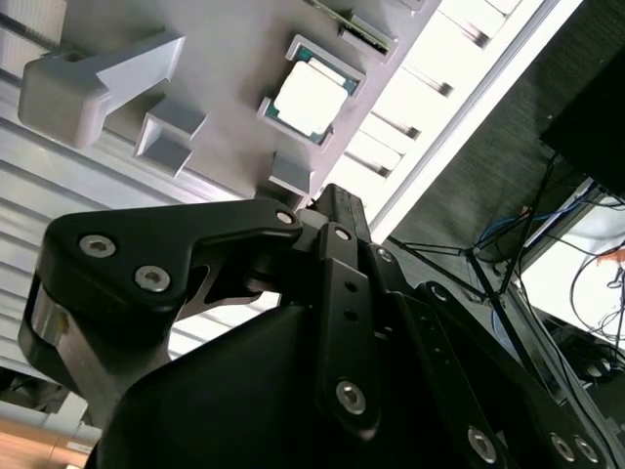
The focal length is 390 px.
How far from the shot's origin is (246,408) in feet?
0.199

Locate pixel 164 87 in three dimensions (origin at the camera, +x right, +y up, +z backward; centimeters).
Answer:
(-10.9, 10.9, -28.8)

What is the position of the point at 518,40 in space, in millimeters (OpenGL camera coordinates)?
(147, 137, -273)

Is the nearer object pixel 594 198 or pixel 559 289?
pixel 594 198

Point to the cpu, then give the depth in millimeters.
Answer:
(310,99), 276 millimeters

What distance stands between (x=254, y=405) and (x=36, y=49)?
0.332 meters

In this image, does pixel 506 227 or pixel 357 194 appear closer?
pixel 357 194

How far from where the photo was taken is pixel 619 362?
1579 mm

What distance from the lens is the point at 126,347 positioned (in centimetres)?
7.0

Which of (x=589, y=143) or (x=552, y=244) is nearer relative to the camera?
(x=589, y=143)

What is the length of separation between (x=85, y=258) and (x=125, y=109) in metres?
0.271

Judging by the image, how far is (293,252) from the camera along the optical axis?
0.368ft

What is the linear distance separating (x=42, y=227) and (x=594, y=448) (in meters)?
0.429

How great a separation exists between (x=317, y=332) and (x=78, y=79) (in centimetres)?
15.1

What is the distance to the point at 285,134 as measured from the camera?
30.6 centimetres

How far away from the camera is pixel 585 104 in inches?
41.65

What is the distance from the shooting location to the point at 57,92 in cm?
15.4

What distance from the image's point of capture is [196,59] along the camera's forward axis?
0.277 m
